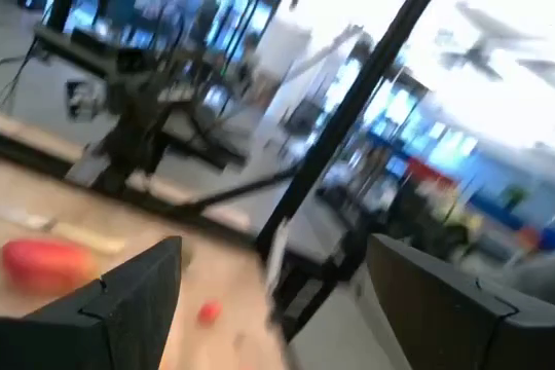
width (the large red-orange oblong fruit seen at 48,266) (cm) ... 7
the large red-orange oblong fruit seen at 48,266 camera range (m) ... 0.40
